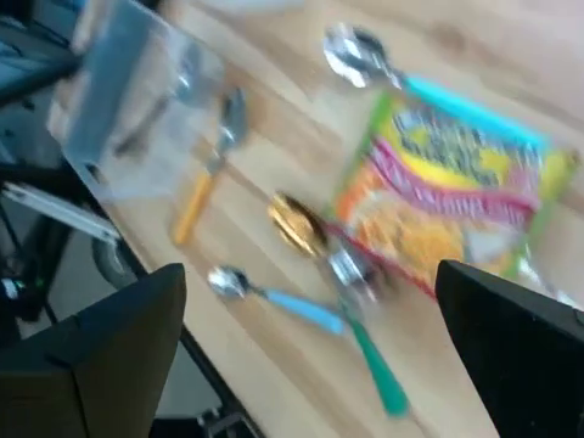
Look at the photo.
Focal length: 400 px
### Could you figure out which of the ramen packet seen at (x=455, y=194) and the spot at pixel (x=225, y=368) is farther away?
The spot at pixel (x=225, y=368)

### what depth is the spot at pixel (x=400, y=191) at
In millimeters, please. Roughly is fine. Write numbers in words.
Two hundred sixty-three millimetres

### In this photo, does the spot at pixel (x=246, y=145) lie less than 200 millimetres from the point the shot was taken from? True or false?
False

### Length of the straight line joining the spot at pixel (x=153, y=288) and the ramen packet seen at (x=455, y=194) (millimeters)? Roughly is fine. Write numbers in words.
Two hundred five millimetres

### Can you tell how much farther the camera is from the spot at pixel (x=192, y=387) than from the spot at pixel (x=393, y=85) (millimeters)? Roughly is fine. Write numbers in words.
One hundred twenty-six millimetres

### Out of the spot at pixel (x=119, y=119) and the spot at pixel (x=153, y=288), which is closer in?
The spot at pixel (x=153, y=288)

